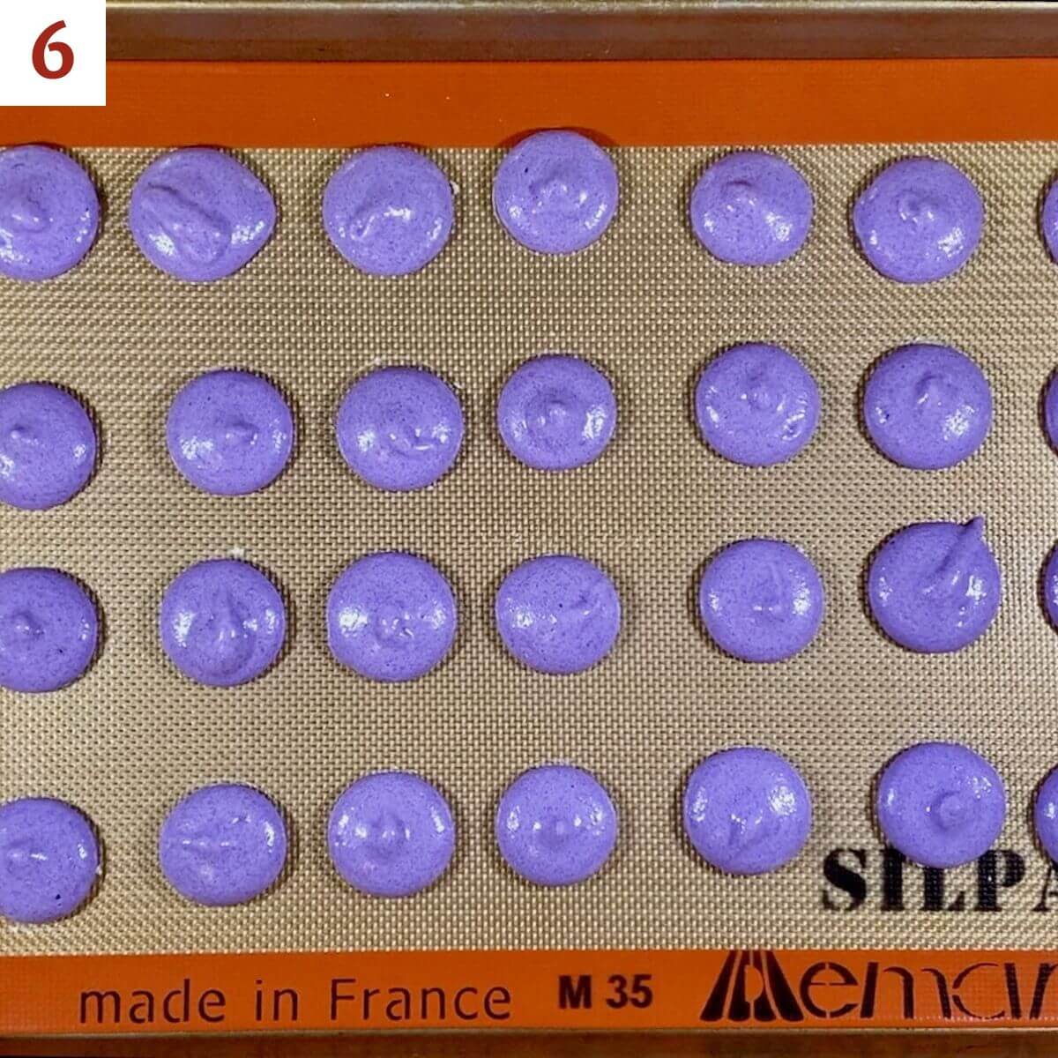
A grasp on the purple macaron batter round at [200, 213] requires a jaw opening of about 4.4 cm.
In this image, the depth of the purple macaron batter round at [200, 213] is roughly 45.1 cm.
